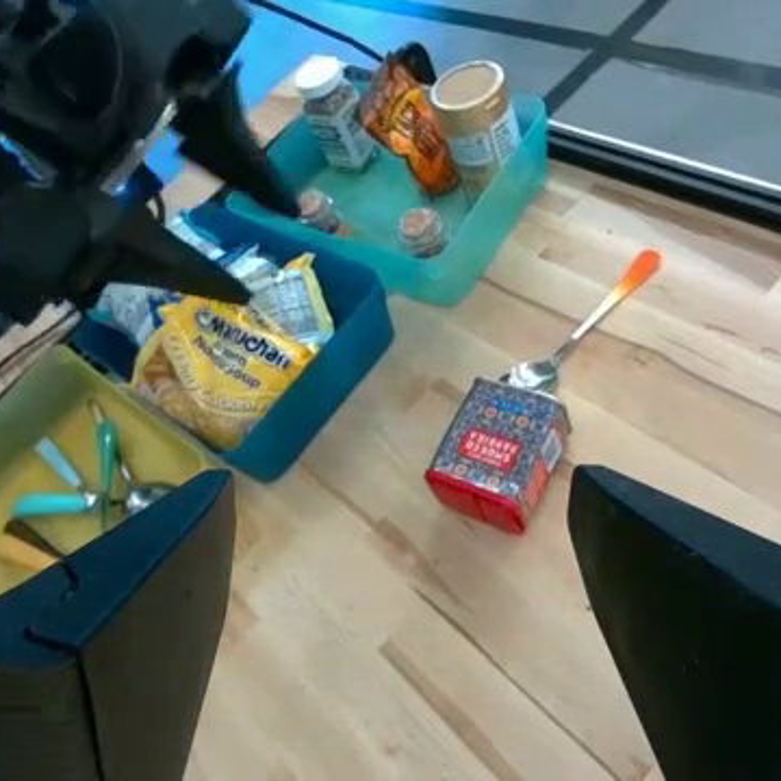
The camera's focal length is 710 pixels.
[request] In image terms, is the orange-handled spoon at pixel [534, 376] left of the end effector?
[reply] No
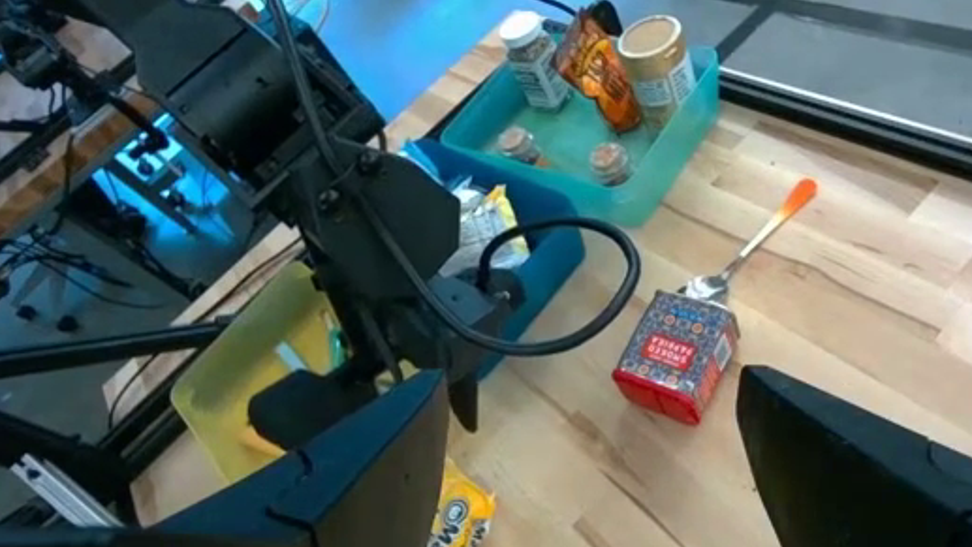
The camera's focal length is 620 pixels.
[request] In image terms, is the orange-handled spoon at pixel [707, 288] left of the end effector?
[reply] No
